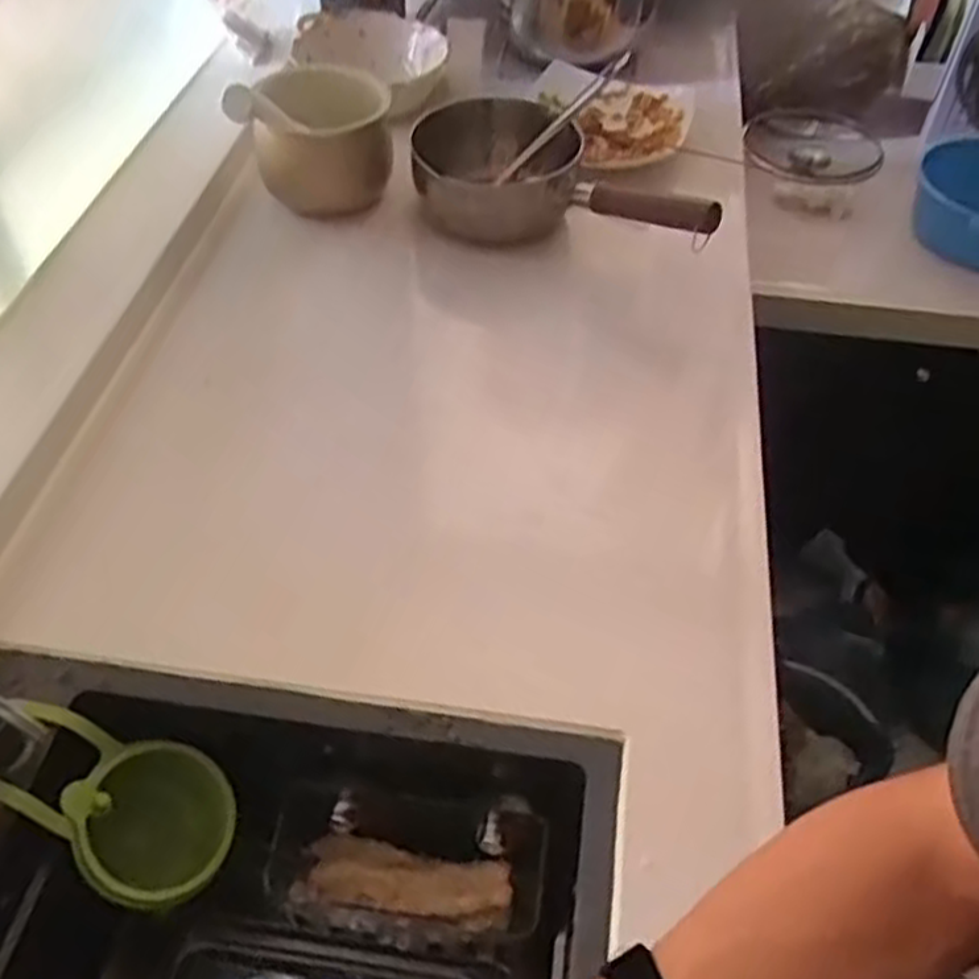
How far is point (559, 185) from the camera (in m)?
0.934
